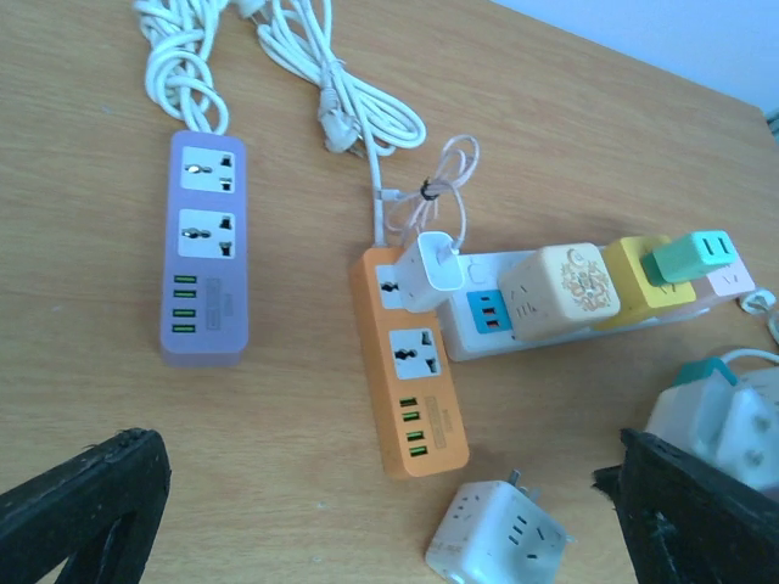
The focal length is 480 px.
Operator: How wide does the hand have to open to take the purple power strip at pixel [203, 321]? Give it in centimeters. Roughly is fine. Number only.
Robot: 5
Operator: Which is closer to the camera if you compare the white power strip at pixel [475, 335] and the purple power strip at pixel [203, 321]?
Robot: purple power strip
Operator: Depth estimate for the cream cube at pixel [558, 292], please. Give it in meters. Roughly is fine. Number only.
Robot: 0.32
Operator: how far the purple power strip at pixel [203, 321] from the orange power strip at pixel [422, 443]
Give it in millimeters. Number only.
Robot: 154
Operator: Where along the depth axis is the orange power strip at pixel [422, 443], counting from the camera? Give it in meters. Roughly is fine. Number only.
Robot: 0.30
